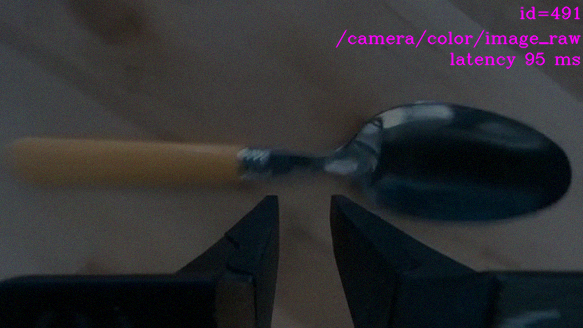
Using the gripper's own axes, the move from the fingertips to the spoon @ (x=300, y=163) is 0.3 centimetres to the left, 1.2 centimetres up and 1.0 centimetres forward.
